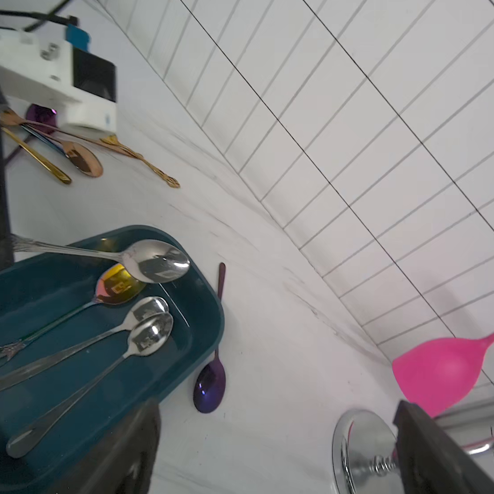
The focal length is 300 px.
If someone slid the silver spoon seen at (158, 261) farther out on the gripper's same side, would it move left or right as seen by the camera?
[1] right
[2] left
2
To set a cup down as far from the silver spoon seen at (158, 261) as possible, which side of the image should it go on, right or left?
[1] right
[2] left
1
